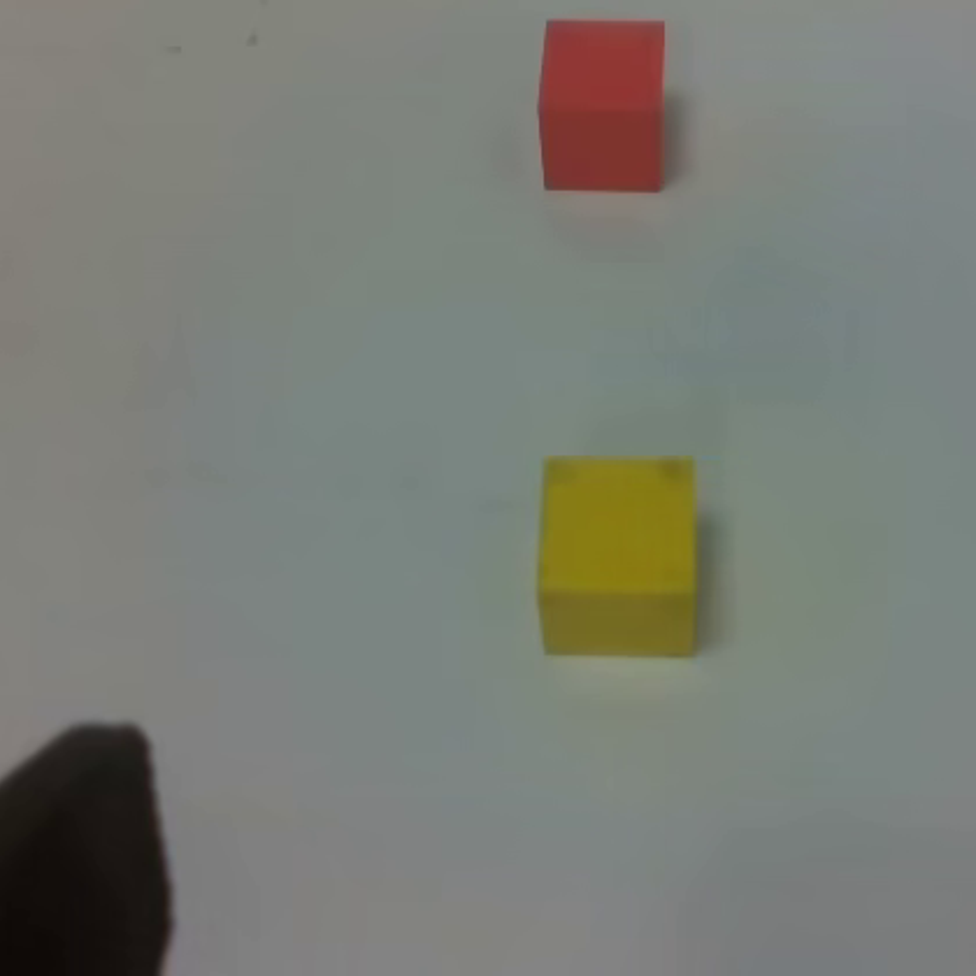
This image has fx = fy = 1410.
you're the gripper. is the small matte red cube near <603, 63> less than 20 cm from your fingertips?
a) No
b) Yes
a
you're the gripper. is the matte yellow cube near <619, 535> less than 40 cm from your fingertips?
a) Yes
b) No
a
